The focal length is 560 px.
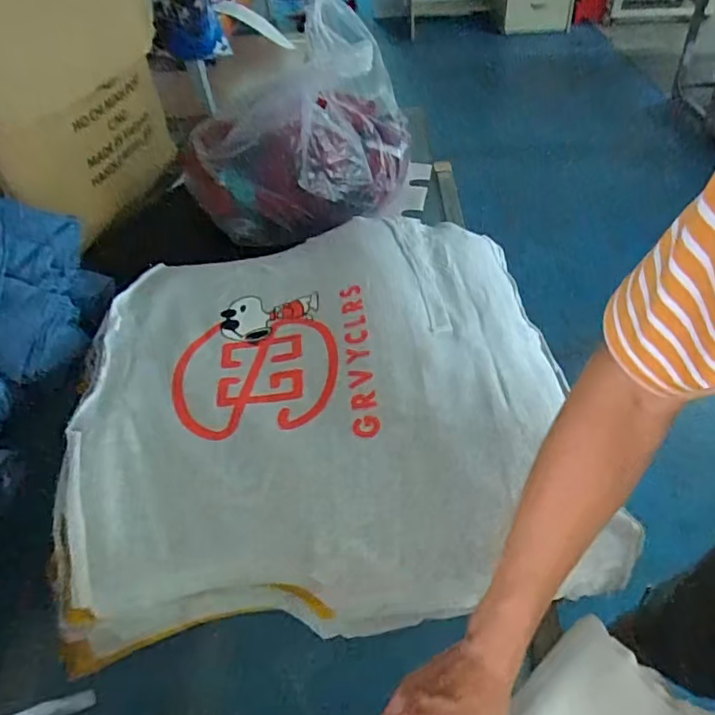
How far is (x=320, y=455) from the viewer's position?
27.12 inches

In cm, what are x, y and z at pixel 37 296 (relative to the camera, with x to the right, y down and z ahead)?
(-45.4, -8.9, 84.4)

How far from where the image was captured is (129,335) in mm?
838

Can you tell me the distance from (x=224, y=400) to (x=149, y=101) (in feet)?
2.71

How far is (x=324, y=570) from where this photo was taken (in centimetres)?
60.1

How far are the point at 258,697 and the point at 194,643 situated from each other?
0.09 metres

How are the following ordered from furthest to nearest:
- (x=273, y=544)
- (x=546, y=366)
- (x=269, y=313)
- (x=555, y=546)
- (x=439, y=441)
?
1. (x=269, y=313)
2. (x=546, y=366)
3. (x=439, y=441)
4. (x=273, y=544)
5. (x=555, y=546)

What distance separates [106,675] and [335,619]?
24.8 cm

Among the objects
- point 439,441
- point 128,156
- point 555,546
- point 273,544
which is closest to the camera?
point 555,546

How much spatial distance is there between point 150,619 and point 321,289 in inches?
19.10

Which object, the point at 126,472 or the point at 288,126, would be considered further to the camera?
the point at 288,126

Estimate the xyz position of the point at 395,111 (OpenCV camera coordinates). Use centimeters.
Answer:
(9.0, -57.3, 128.3)

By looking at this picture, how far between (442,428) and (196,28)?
55.04 inches

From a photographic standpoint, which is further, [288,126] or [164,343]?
[288,126]

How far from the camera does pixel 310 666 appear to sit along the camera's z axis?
2.082ft

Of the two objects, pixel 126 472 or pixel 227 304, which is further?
pixel 227 304

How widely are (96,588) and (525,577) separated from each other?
44.1cm

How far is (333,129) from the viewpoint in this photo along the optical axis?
3.305 ft

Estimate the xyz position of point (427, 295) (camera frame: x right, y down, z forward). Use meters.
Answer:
(0.109, -0.097, 0.854)

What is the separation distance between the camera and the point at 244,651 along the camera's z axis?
25.27 inches

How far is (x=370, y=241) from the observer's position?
36.03 inches

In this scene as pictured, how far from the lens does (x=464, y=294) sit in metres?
0.88

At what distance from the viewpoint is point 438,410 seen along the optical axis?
713 mm
